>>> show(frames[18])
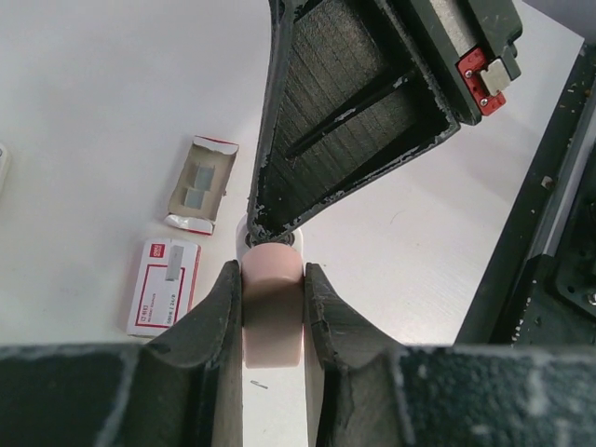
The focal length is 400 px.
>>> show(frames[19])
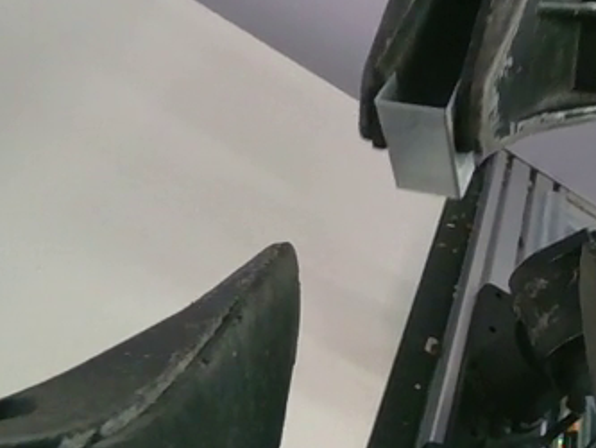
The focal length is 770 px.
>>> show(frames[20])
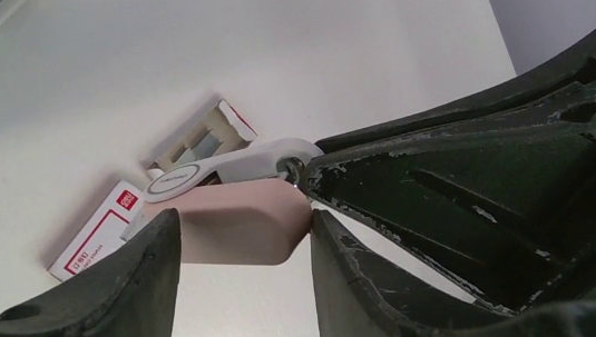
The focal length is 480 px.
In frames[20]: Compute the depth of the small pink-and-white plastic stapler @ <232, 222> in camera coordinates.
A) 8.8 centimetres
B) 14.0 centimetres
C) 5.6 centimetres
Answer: B
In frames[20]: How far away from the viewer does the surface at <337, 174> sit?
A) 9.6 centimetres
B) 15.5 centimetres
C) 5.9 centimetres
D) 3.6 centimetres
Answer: B
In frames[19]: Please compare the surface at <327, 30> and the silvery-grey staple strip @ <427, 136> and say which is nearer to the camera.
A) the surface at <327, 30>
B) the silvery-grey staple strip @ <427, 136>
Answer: B
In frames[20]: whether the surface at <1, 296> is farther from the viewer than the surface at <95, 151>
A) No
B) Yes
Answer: A
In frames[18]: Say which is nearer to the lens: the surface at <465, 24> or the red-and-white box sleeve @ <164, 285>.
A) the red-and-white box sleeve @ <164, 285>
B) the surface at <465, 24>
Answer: B
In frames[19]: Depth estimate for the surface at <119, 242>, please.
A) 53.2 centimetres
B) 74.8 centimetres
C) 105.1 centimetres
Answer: A
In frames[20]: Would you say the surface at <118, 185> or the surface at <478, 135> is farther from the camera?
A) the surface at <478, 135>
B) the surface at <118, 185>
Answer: B
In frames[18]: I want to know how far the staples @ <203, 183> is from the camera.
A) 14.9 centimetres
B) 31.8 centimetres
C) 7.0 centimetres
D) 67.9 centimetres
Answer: B
